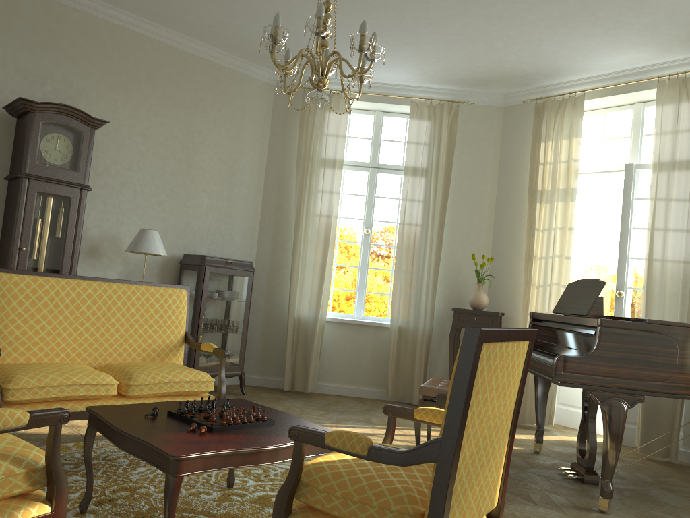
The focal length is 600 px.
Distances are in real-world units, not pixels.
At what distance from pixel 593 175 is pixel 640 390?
337 cm

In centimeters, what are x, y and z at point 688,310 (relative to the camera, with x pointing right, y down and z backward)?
(295, 44, -514)

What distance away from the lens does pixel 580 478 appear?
424 cm

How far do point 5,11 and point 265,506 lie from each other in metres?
4.64

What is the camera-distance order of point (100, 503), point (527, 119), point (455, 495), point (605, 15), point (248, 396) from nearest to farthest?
point (455, 495), point (100, 503), point (605, 15), point (248, 396), point (527, 119)

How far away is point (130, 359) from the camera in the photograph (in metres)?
3.90

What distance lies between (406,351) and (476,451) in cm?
479

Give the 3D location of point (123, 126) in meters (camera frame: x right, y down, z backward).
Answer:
(-2.15, -1.29, -5.81)

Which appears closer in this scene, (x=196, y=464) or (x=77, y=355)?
(x=196, y=464)

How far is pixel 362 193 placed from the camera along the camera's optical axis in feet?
23.8

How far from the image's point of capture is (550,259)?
6118 millimetres

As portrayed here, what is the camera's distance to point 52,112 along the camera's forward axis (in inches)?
193

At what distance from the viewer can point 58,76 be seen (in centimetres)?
539

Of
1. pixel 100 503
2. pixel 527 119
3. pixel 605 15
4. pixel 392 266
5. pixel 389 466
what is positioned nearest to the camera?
pixel 389 466

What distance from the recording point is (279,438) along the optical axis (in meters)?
2.59

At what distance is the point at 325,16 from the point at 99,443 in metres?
3.00

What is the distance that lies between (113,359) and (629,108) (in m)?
5.48

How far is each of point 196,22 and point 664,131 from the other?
4491 mm

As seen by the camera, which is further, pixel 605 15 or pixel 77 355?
pixel 605 15

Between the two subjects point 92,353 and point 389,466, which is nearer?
point 389,466

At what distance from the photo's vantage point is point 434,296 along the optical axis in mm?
6666

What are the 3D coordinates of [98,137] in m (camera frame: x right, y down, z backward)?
(-2.33, -1.15, -5.65)

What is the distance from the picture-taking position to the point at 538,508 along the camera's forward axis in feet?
11.6
